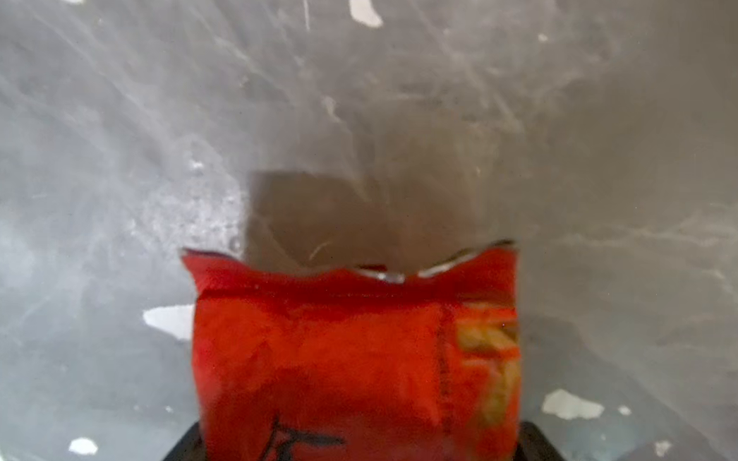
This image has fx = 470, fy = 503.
The 3D distance between the point at column 208, row 395 and the red tea bag at column 355, row 410 comes to 24 millimetres.
The red tea bag at column 355, row 410 has a depth from the camera of 77 millimetres.
Along the camera's viewing axis, the point at column 389, row 246 is 96 millimetres out.
Depth-wise, of the point at column 63, row 393 and the point at column 200, row 19, the nearer is the point at column 200, row 19.
The scene depth at the point at column 686, row 241 is 93 millimetres.
A straight line from the point at column 63, row 393 to the point at column 389, row 246 would be 84 millimetres long.
The range from the camera to the point at column 208, row 395 is 80 millimetres.
